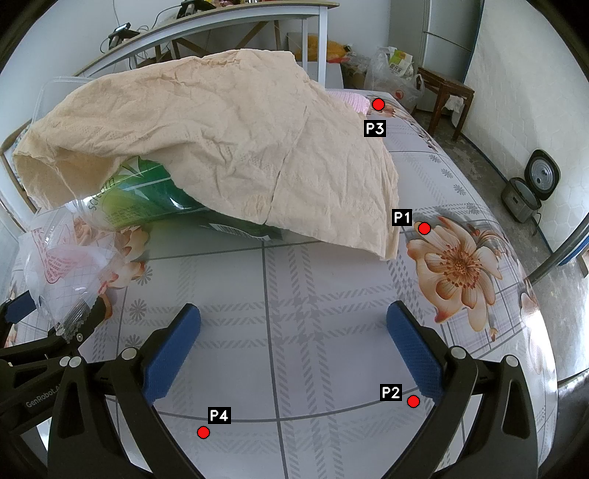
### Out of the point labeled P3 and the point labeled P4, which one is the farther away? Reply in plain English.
The point labeled P3, by depth.

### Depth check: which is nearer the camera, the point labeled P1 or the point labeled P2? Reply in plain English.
Should be the point labeled P2.

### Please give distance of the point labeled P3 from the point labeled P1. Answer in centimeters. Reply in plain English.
They're about 26.3 centimeters apart.

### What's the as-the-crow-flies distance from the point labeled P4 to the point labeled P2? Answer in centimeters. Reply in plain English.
I'd say 11.2 centimeters.

